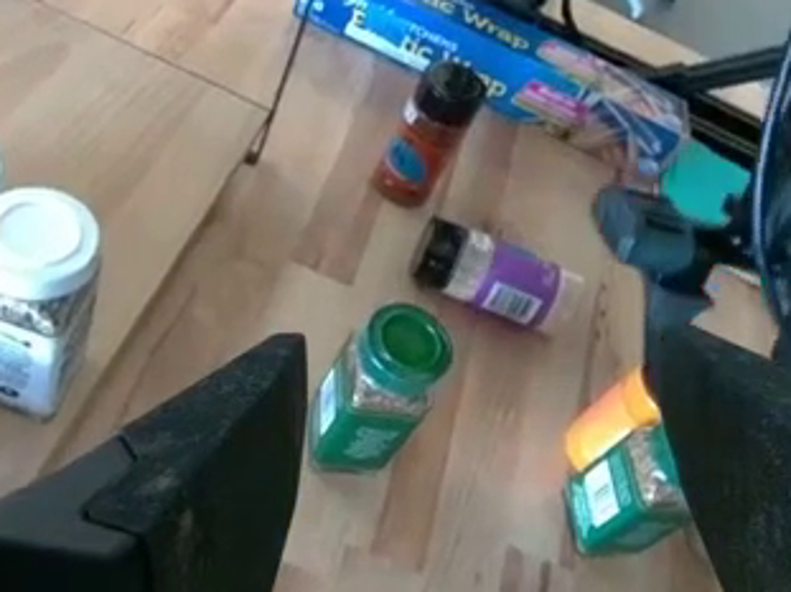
(1) In the real world, how wide is the green-lidded jar at (390,364)?
Solution: From the image, the width of the green-lidded jar at (390,364) is estimated at 0.052 m.
(2) camera to the green-lidded jar at (390,364) distance pls
Solution: As far as I can tell, the green-lidded jar at (390,364) is 0.384 m from the camera.
